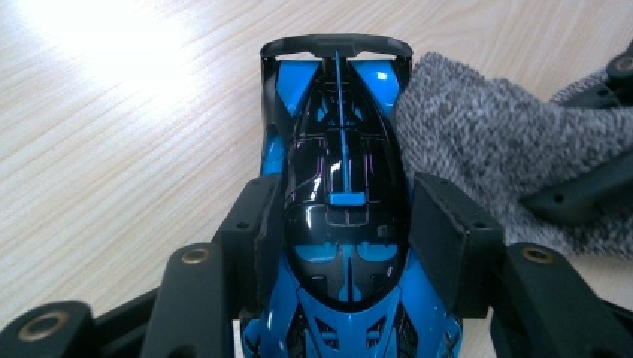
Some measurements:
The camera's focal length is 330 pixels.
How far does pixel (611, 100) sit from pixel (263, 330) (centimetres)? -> 13.5 centimetres
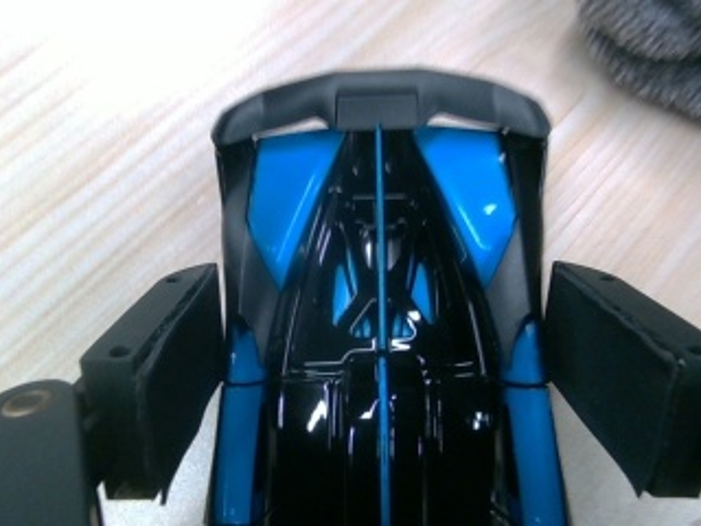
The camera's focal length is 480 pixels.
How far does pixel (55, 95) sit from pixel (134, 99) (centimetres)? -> 2.6 centimetres
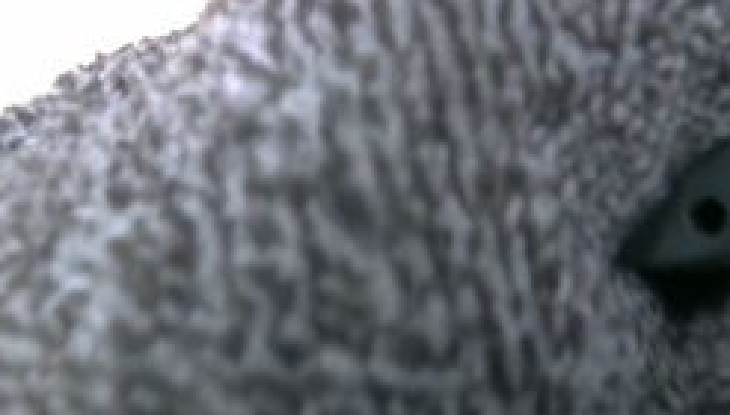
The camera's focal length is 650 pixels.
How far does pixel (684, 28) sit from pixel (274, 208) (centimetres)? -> 2.6 centimetres
